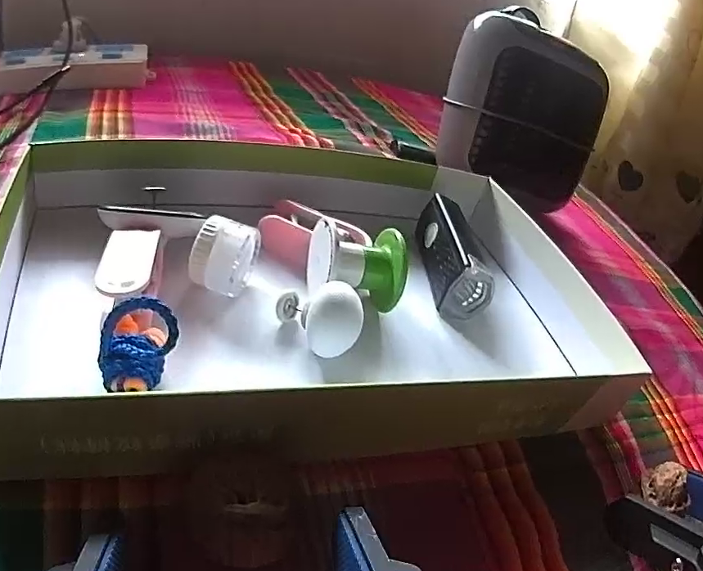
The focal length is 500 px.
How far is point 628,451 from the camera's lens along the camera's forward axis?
196 mm

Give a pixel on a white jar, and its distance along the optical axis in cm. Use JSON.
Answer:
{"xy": [224, 254], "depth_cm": 17.2}

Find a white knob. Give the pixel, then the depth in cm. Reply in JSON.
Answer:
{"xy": [335, 319], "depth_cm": 16.7}

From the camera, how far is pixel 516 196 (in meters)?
0.350

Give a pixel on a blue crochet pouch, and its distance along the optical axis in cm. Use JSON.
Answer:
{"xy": [134, 343], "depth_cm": 13.2}

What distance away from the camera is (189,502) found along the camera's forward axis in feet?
0.331

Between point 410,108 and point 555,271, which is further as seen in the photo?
point 410,108

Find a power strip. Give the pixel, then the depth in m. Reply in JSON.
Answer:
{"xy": [36, 69], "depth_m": 0.325}

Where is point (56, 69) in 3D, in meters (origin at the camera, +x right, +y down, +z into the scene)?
(-0.219, -0.189, 0.333)

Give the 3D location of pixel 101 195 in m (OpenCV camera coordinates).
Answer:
(-0.111, -0.046, 0.209)

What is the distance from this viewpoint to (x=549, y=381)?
0.152 metres

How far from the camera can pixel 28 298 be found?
0.509ft

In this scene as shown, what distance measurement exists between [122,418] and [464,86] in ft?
0.968

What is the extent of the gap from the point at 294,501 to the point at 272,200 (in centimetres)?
15.6

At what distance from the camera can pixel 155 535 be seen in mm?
109

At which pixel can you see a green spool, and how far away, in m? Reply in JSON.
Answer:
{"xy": [384, 270], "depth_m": 0.190}

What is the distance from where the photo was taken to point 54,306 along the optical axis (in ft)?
0.512

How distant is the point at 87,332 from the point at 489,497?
0.146 metres

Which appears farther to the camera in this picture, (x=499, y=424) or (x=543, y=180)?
(x=543, y=180)

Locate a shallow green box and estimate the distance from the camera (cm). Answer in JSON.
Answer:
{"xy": [273, 409], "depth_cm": 11.6}

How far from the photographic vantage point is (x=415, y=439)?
148mm

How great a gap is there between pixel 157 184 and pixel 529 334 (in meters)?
0.186

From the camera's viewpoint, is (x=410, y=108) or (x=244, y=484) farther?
(x=410, y=108)
